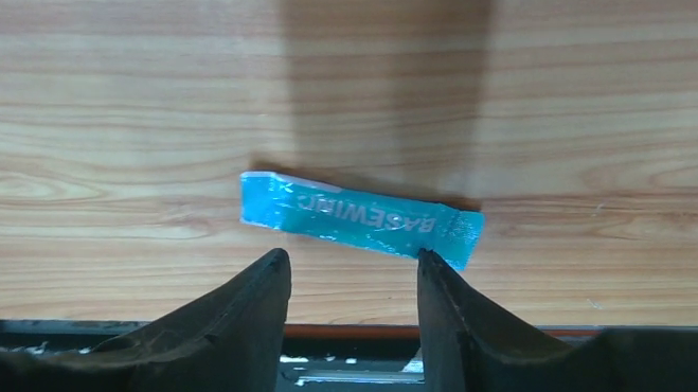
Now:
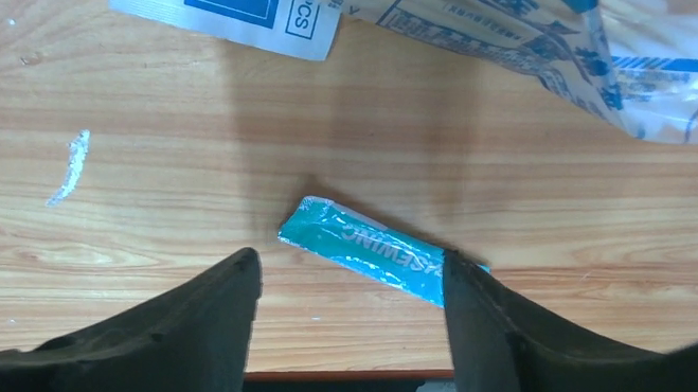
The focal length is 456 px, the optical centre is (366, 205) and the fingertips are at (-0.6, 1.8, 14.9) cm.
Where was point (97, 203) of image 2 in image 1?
[17, 123]
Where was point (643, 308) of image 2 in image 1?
[683, 251]
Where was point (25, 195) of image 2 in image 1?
out of view
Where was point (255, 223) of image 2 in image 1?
[189, 142]
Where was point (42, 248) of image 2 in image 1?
out of view
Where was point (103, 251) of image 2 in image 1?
[40, 181]
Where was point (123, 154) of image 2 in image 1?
[23, 59]
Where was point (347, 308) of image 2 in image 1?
[318, 250]
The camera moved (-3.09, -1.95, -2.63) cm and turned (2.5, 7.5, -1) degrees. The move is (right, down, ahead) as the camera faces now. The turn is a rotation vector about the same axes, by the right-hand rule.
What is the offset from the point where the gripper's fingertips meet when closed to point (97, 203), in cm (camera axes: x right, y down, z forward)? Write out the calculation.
In image 1: (17, 123)
Lens distortion: small
With the camera's turn undone = (17, 123) rotated by (-2.5, -7.5, 1) degrees = (-84, 128)
Parallax in x = -84 − 97 = -181 px
Pixels from centre = -84 − 366 = -450 px
Depth = (focal length × move right − pixels from centre × move ahead) / parallax = (456 × (-3.09) − (-450) × (-2.63)) / (-181) = (-1409.04 − 1183.5) / (-181) = -2592.54 / (-181) = 14.3 cm
Right of the camera = (x − centre x) × depth / focal length = (97 − 366) × 14.3 / 456 = -8.4 cm
Down from the camera = (y − centre y) × depth / focal length = (203 − 205) × 14.3 / 456 = -0.1 cm
Offset = (right, down, depth) − fingertips = (-8.4, -0.1, 14.3) − (-0.6, 1.8, 14.9) = (-7.8, -1.9, -0.6) cm
Between the fingers? no
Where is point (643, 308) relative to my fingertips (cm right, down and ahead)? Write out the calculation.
In image 1: (683, 251)
Lens distortion: small
With the camera's turn undone = (683, 251) rotated by (-2.5, -7.5, 1) degrees = (602, 272)
Parallax in x = 602 − 643 = -41 px
Pixels from centre = 602 − 366 = 236 px
Depth = (focal length × move right − pixels from centre × move ahead) / parallax = (456 × (-3.09) − 236 × (-2.63)) / (-41) = (-1409.04 − (-620.68)) / (-41) = -788.36 / (-41) = 19.2 cm
Right of the camera ≈ 11.8 cm
Down from the camera ≈ 4.4 cm
Offset = (right, down, depth) − fingertips = (11.8, 4.4, 19.2) − (-0.6, 1.8, 14.9) = (12.4, 2.6, 4.3) cm
Between the fingers? no
